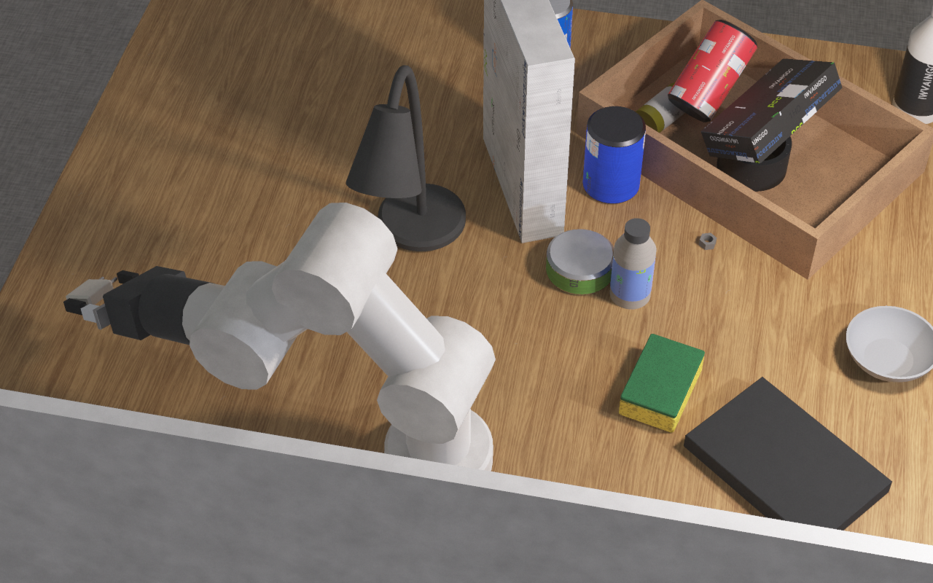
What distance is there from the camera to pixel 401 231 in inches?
80.42

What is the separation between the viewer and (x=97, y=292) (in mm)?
1858

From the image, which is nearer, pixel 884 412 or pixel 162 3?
pixel 884 412

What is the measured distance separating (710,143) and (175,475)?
81.7 cm

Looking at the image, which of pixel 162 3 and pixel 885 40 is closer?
pixel 162 3

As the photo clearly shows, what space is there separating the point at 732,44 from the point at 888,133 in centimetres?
23.9

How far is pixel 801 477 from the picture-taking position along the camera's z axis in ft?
5.88

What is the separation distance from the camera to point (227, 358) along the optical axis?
1.68 metres

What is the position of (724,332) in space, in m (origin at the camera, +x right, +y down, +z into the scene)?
(0.311, 0.050, 1.957)

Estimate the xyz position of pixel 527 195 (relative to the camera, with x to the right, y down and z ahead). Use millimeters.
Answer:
(75, -117, 1988)

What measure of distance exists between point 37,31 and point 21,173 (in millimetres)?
444

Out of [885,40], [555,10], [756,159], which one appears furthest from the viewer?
[885,40]

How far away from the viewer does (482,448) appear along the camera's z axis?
1.80m

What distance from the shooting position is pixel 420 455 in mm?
1777

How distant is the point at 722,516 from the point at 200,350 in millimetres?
562

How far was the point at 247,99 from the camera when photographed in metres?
2.23

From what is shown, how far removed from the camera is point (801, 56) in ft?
7.12
